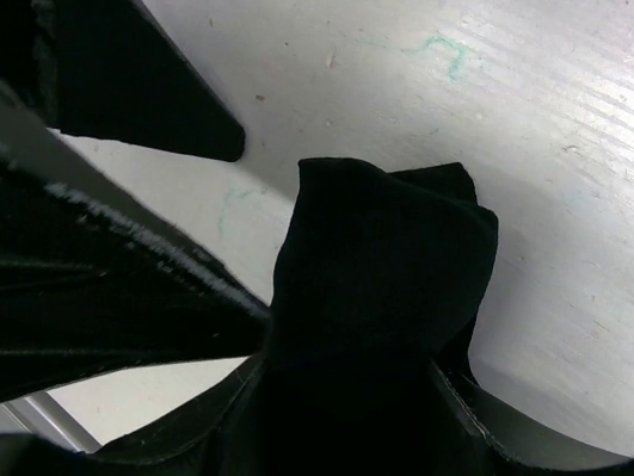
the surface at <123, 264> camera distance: 8.3 centimetres
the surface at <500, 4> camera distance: 13.1 centimetres
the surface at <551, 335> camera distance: 13.7 centimetres
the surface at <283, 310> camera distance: 12.4 centimetres
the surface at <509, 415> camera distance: 8.3 centimetres
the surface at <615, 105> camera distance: 12.1 centimetres
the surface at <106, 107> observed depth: 15.7 centimetres
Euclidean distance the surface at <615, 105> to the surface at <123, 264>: 12.6 centimetres
